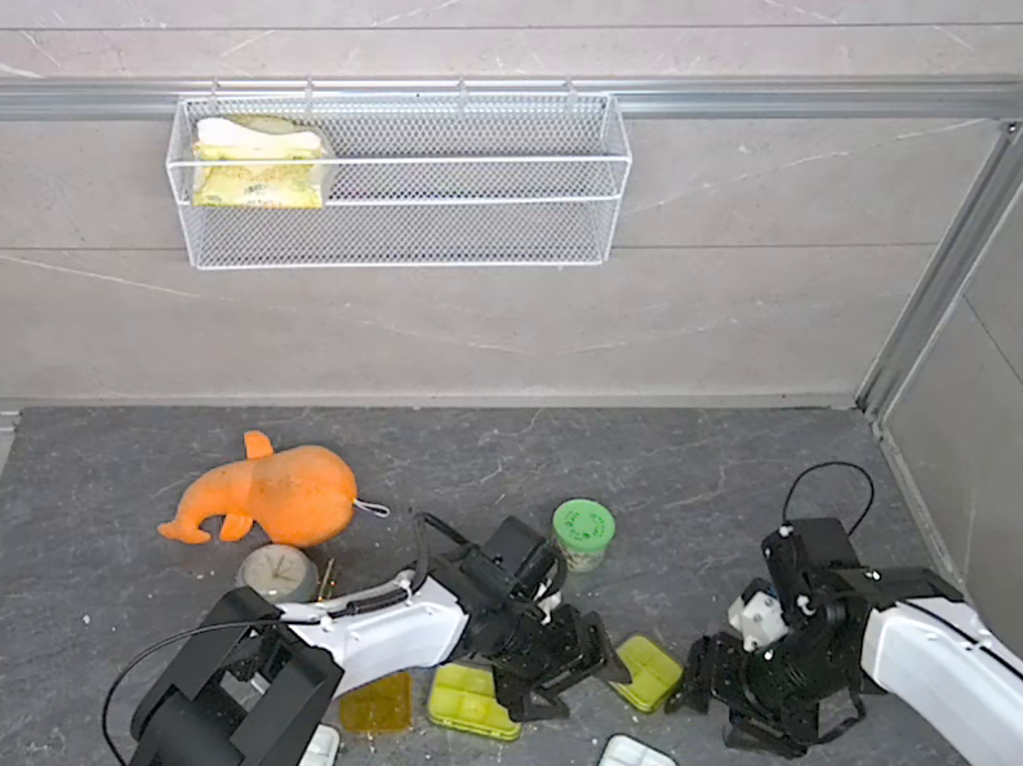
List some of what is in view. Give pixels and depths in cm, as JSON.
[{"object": "orange whale toy", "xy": [301, 495], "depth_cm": 103.7}, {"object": "green lidded jar", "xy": [582, 530], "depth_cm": 104.0}]
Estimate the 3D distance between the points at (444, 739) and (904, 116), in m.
0.79
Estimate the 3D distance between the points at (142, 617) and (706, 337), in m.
0.77
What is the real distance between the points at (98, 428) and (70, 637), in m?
0.31
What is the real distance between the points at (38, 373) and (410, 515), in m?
0.53
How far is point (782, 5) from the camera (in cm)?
88.3
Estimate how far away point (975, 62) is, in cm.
92.8
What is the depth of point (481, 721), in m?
0.94
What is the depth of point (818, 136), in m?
0.98
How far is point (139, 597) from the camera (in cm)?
105.2
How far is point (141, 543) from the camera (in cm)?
109.8
